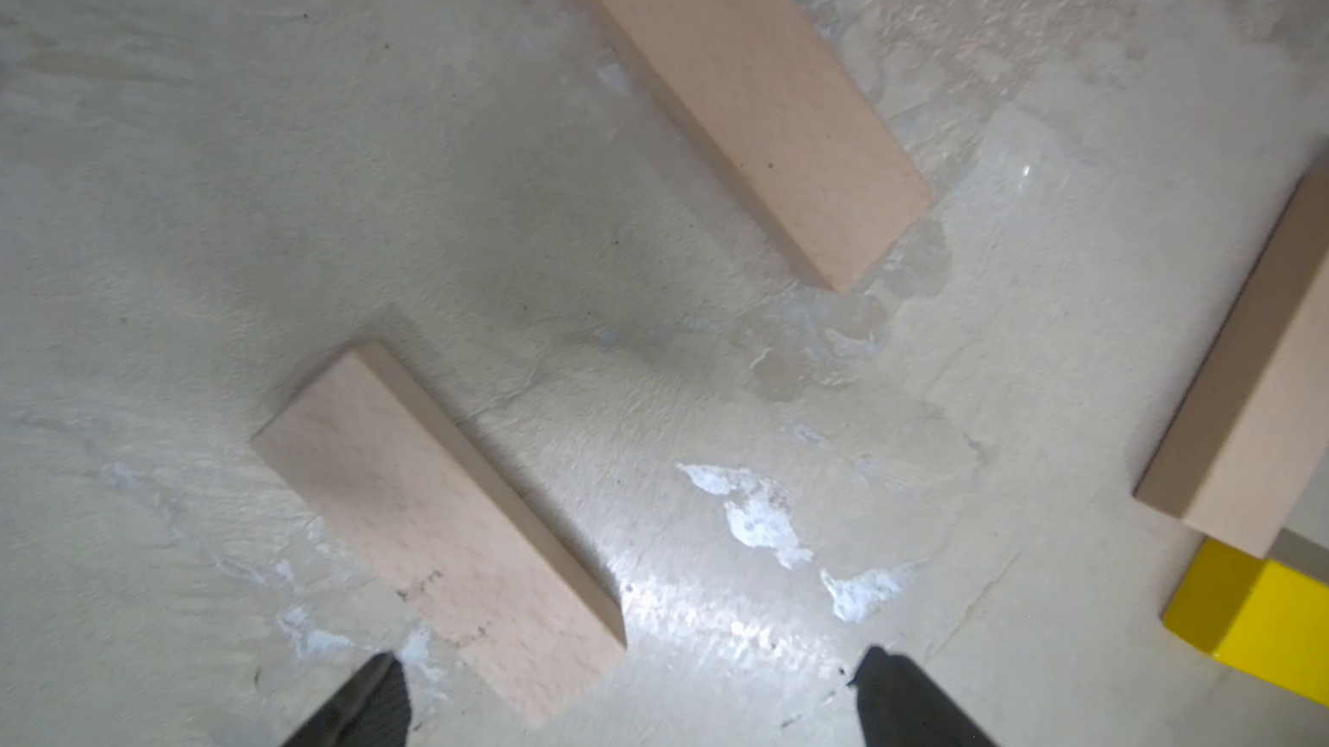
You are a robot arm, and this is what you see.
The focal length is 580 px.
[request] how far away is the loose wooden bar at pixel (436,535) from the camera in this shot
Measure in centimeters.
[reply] About 12.6 centimeters.
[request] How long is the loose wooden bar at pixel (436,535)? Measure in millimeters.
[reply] About 89 millimeters.
